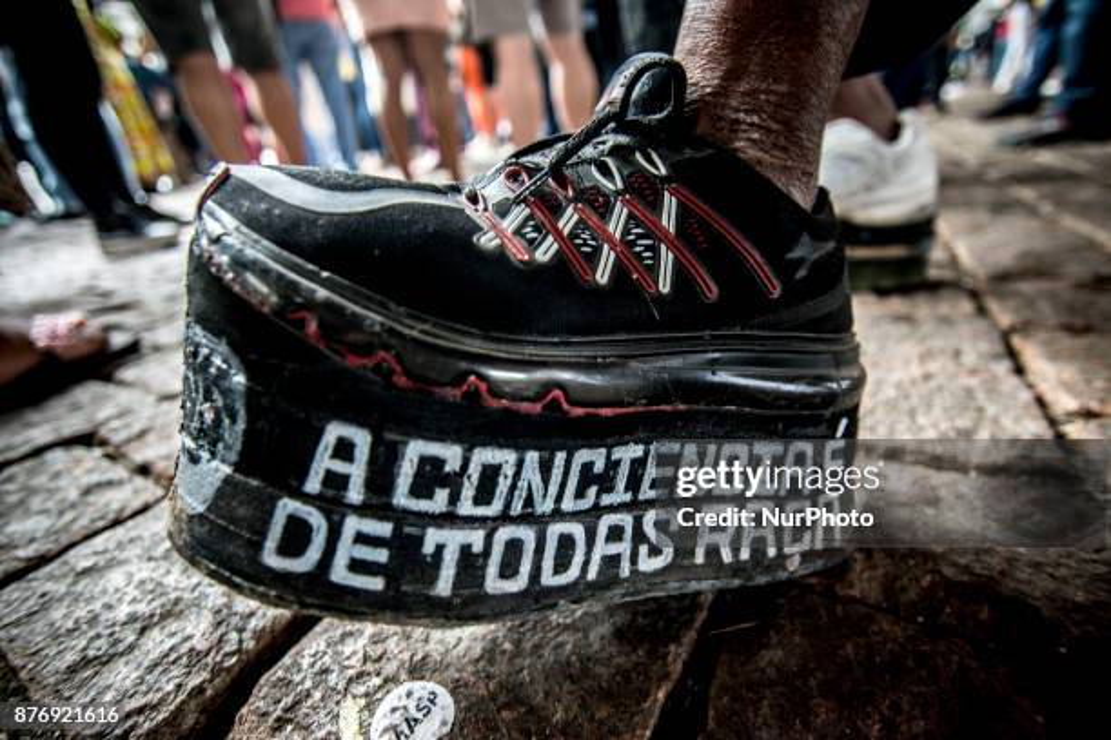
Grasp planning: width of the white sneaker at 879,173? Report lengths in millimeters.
Roughly 102 mm.

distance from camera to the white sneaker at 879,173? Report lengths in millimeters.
The camera is 556 mm from the white sneaker at 879,173.

